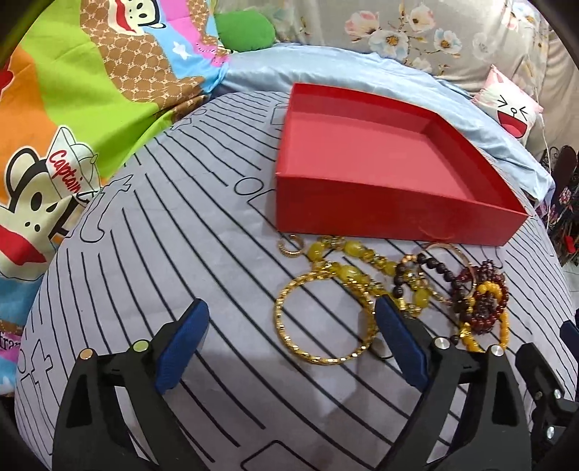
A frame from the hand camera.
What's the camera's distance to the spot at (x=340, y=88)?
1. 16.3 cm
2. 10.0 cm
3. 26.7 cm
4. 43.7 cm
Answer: 3
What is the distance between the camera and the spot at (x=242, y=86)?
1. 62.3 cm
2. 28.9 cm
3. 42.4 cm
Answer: 3
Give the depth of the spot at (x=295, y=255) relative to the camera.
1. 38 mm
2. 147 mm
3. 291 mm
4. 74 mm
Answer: 2
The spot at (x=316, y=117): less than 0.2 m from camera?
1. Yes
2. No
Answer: 2
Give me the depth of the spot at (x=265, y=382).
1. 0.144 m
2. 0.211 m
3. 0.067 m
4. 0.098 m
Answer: 4
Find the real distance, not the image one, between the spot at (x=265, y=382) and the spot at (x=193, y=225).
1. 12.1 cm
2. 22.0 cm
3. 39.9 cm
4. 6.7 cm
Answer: 1
